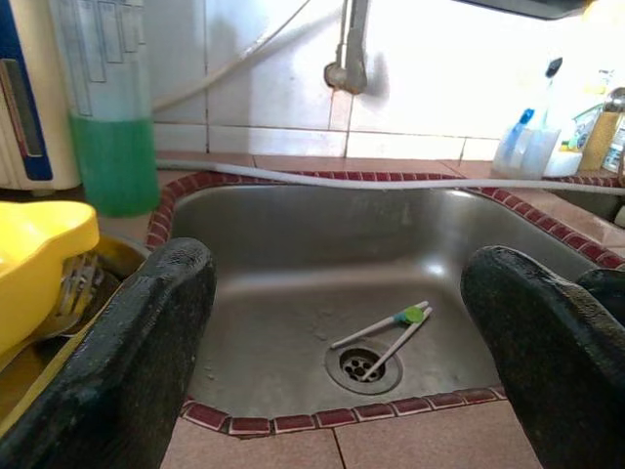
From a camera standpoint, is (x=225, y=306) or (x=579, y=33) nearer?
(x=225, y=306)

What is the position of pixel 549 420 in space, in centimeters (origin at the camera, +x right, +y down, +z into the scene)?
(4.3, 3.4, 7.1)

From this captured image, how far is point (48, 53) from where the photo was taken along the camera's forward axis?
0.881 ft

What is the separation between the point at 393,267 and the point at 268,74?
0.30m

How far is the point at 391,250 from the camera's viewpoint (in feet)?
1.78

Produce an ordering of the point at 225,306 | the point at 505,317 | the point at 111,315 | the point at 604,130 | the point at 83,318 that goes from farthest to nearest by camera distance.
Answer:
the point at 604,130 → the point at 225,306 → the point at 83,318 → the point at 505,317 → the point at 111,315

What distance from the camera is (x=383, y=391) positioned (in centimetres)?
39.7

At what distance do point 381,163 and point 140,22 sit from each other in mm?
343

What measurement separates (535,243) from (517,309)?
410 mm

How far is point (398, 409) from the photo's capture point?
0.18 m

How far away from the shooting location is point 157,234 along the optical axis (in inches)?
12.36

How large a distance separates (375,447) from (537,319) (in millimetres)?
120

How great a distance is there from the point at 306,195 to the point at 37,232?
30.0cm

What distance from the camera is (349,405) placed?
37.6 centimetres

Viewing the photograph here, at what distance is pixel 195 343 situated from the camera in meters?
0.09

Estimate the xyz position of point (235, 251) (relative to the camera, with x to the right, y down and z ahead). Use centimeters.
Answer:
(-9.4, 2.1, 46.3)

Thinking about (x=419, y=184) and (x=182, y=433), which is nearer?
(x=182, y=433)

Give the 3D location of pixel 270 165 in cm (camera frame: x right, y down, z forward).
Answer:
(-5.7, -8.5, 48.6)

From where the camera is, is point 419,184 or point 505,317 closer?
point 505,317

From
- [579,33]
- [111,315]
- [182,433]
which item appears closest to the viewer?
[111,315]

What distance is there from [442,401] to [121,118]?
0.29 meters

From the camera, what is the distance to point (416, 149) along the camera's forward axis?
22.75 inches

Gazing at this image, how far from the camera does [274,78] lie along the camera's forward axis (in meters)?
0.48
